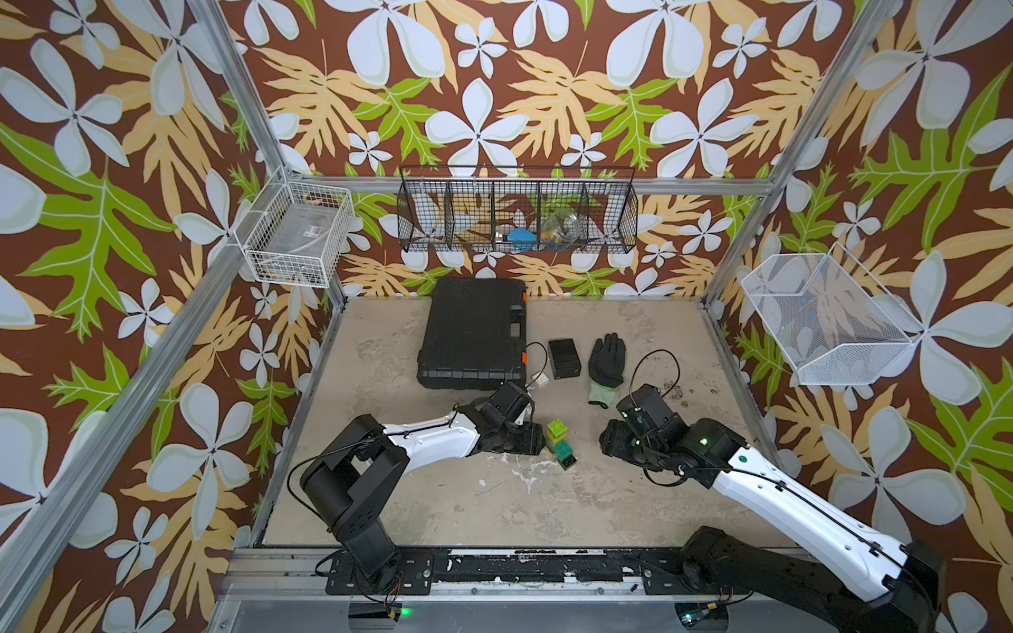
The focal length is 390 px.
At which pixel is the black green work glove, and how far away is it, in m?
(607, 363), 1.059 m
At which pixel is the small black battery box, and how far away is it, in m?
(566, 364), 1.013 m
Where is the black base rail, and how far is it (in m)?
(365, 572), 0.622 m
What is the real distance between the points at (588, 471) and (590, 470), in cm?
0.5
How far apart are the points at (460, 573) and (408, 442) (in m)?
0.413
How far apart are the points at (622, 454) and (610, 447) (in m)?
0.024
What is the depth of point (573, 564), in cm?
77.3
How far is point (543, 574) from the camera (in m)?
0.762
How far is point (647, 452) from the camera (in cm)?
62.0
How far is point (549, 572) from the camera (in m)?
0.765
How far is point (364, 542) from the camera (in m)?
0.558
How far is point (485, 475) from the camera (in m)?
0.887
